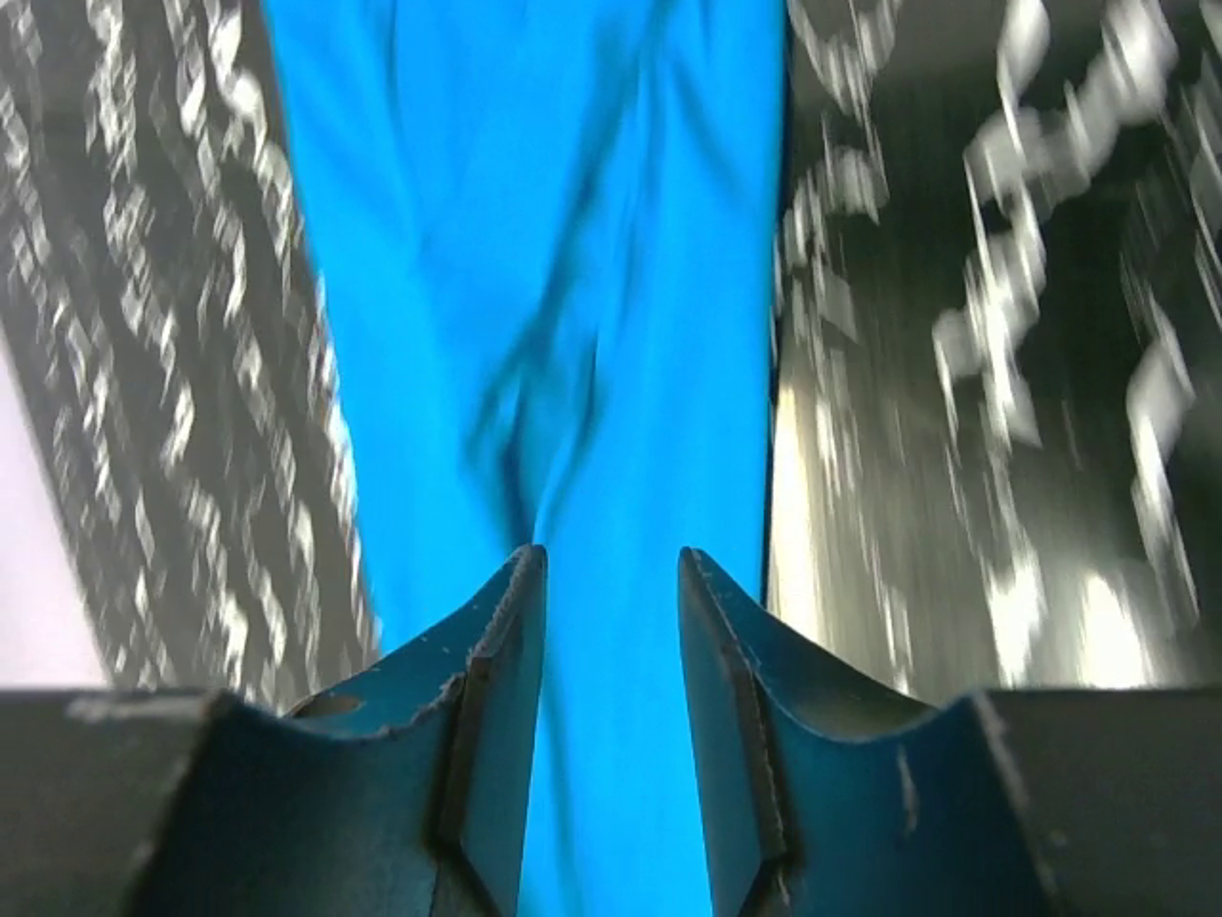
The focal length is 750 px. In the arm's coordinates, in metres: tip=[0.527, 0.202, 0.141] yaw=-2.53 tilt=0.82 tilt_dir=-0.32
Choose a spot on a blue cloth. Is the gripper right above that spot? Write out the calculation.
Blue cloth: at (537, 182)
Going straight down, the gripper lands at: (820, 443)
Offset right in the picture ≈ -0.109 m
Offset up in the picture ≈ 0.091 m
Picture right, in the arm's axes = (cos(yaw), sin(yaw)) = (cos(-2.53), sin(-2.53)) = (-0.819, -0.574)
Picture up, in the arm's axes = (-sin(yaw), cos(yaw)) = (0.574, -0.819)
Move = offset right * picture right + offset up * picture up = -0.109 * (-0.819, -0.574) + 0.091 * (0.574, -0.819) = (0.142, -0.012) m
Goal = tip + move = (0.527, 0.202) + (0.142, -0.012) = (0.669, 0.190) m
Length of the move = sqrt(0.142^2 + (-0.012)^2) = 0.143 m
Lined up (within 0.02 m)? 0.143 >= 0.02, so no
